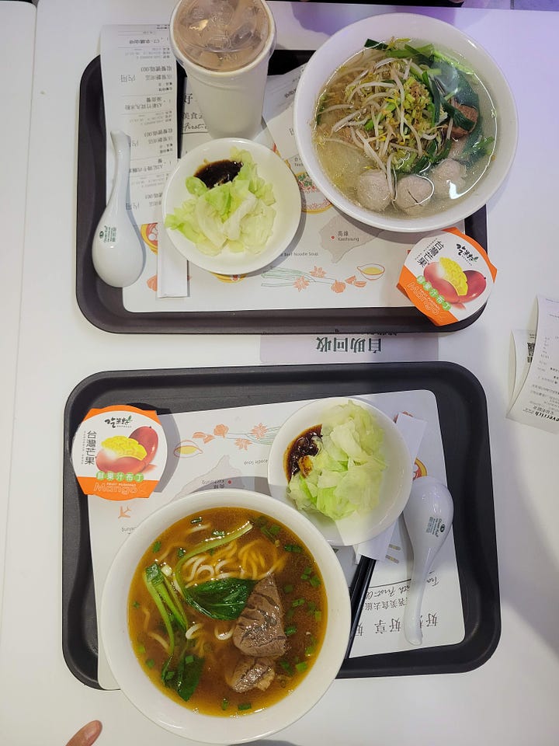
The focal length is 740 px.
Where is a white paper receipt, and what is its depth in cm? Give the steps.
Pixel: (141, 109)
Endpoints: (133, 26), (144, 239)
Apparent span = √((144 − 133)² + (239 − 26)²) = 213 px
Actual span ≈ 22.1 cm
Depth = focal length × actual span ÷ apparent span = 740 × 22.1 ÷ 213 = 76.8 cm
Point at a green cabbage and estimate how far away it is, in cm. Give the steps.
Pixel: (343, 465)
Endpoints: (324, 514), (366, 409)
Apparent span = √((366 − 324)² + (514 − 409)²) = 113 px
Actual span ≈ 10.5 cm
Depth = focal length × actual span ÷ apparent span = 740 × 10.5 ÷ 113 = 68.8 cm
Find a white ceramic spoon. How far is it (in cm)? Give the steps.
Pixel: (424, 543)
Endpoints: (411, 644), (432, 478)
Apparent span = √((432 − 411)² + (644 − 478)²) = 167 px
Actual span ≈ 16.2 cm
Depth = focal length × actual span ÷ apparent span = 740 × 16.2 ÷ 167 = 71.8 cm
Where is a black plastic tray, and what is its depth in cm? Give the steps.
Pixel: (295, 388)
Endpoints: (65, 468), (491, 503)
Apparent span = √((491 − 65)² + (503 − 468)²) = 427 px
Actual span ≈ 42.7 cm
Depth = focal length × actual span ÷ apparent span = 740 × 42.7 ÷ 427 = 74.0 cm
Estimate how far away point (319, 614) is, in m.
0.664
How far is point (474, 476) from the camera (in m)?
0.744
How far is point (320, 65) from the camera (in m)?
0.714
